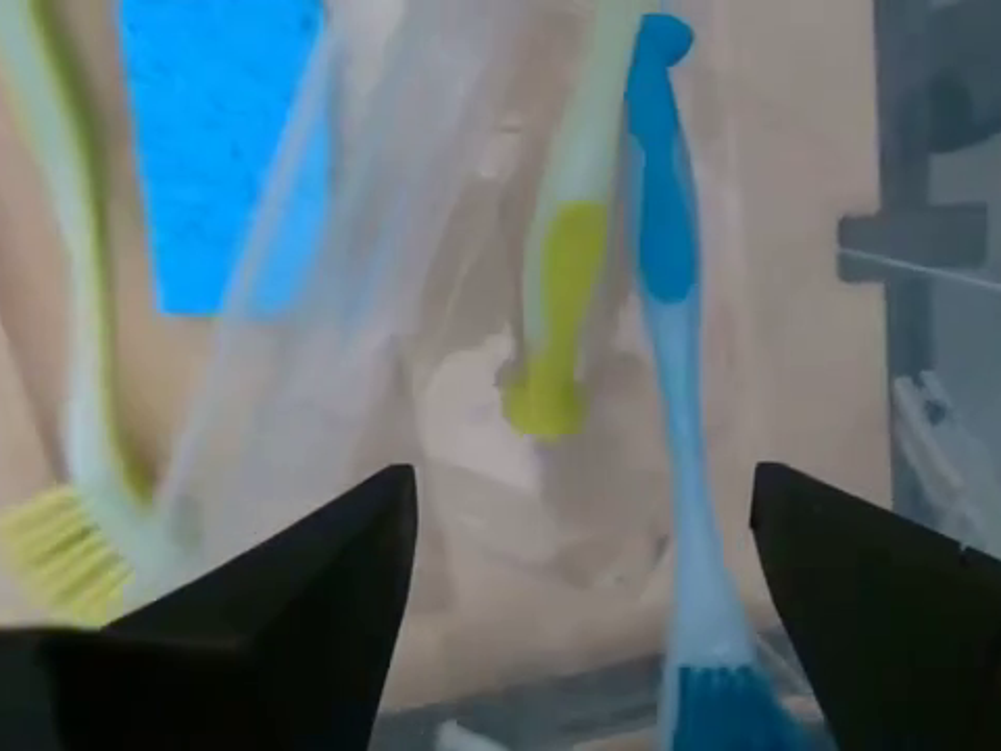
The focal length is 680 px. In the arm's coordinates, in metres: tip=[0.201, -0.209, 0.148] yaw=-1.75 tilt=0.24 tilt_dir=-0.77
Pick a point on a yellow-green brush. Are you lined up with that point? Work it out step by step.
Yellow-green brush: pixel (90, 541)
Where the gripper would land: (503, 370)
Gap right in the picture ≈ -0.147 m
Gap up in the picture ≈ -0.054 m
Picture right, in the arm's axes = (cos(yaw), sin(yaw)) = (cos(-1.75), sin(-1.75)) = (-0.178, -0.984)
Picture up, in the arm's axes = (-sin(yaw), cos(yaw)) = (0.984, -0.178)
Move = gap right × picture right + gap up × picture up = -0.147 × (-0.178, -0.984) + (-0.054) × (0.984, -0.178) = (-0.027, 0.154) m
Target = tip + move = (0.201, -0.209) + (-0.027, 0.154) = (0.174, -0.055) m
Length of the move = √((-0.027)² + 0.154²) = 0.156 m
Lined up (within 0.02 m)? 0.156 ≥ 0.02, so no
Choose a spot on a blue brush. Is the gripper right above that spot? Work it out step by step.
Blue brush: pixel (724, 716)
Where the gripper would land: (503, 370)
Gap right in the picture ≈ 0.045 m
Gap up in the picture ≈ -0.075 m
Picture right, in the arm's axes = (cos(yaw), sin(yaw)) = (cos(-1.75), sin(-1.75)) = (-0.178, -0.984)
Picture up, in the arm's axes = (-sin(yaw), cos(yaw)) = (0.984, -0.178)
Move = gap right × picture right + gap up × picture up = 0.045 × (-0.178, -0.984) + (-0.075) × (0.984, -0.178) = (-0.082, -0.031) m
Target = tip + move = (0.201, -0.209) + (-0.082, -0.031) = (0.119, -0.240) m
Length of the move = √((-0.082)² + (-0.031)²) = 0.088 m
Lined up (within 0.02 m)? 0.088 ≥ 0.02, so no
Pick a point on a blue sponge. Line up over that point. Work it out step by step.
Blue sponge: pixel (215, 51)
Where the gripper would land: (503, 370)
Gap right in the picture ≈ -0.093 m
Gap up in the picture ≈ 0.108 m
Picture right, in the arm's axes = (cos(yaw), sin(yaw)) = (cos(-1.75), sin(-1.75)) = (-0.178, -0.984)
Picture up, in the arm's axes = (-sin(yaw), cos(yaw)) = (0.984, -0.178)
Move = gap right × picture right + gap up × picture up = -0.093 × (-0.178, -0.984) + 0.108 × (0.984, -0.178) = (0.123, 0.072) m
Target = tip + move = (0.201, -0.209) + (0.123, 0.072) = (0.324, -0.137) m
Length of the move = √(0.123² + 0.072²) = 0.143 m
Lined up to begin with (within 0.02 m)? 0.143 ≥ 0.02, so no
